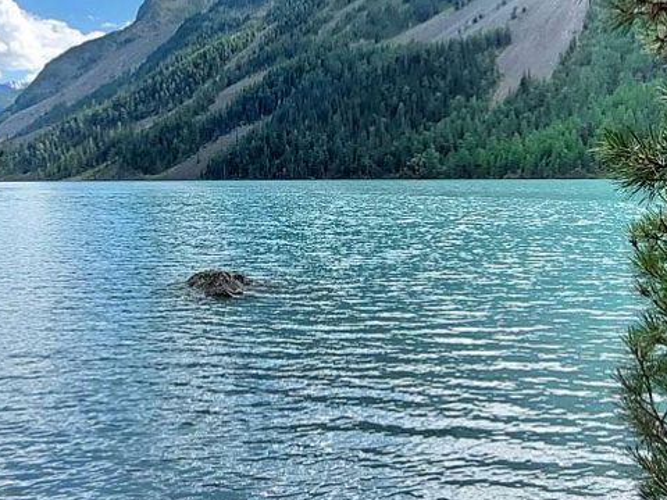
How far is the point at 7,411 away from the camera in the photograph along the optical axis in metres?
15.4

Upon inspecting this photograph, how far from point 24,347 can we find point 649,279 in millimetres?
20052

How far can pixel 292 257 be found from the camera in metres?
41.9

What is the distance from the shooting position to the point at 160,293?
1209 inches

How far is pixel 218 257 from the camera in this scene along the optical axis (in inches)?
1647

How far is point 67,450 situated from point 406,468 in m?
6.30

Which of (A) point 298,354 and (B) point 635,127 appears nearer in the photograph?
(B) point 635,127

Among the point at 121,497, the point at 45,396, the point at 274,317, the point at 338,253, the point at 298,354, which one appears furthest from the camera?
the point at 338,253

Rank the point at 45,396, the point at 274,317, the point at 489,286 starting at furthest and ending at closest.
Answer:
the point at 489,286
the point at 274,317
the point at 45,396

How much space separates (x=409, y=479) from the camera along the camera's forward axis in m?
12.5

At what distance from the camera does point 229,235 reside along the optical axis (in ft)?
179

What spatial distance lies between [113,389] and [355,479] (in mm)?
7634

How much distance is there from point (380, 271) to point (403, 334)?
13.5 m

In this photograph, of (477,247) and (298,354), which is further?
(477,247)

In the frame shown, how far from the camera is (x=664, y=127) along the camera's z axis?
4.62m

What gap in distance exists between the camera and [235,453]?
13590 millimetres

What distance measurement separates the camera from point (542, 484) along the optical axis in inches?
490

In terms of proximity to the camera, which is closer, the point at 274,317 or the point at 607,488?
the point at 607,488

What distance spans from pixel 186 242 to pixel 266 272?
15907 millimetres

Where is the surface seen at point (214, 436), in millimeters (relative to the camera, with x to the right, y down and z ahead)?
(-2417, 3727, 14435)

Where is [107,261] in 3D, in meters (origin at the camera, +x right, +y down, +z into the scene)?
(-13.41, 0.69, 41.22)

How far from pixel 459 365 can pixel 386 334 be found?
13.8 ft

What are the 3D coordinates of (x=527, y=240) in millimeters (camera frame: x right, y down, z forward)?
(13062, -723, 49661)
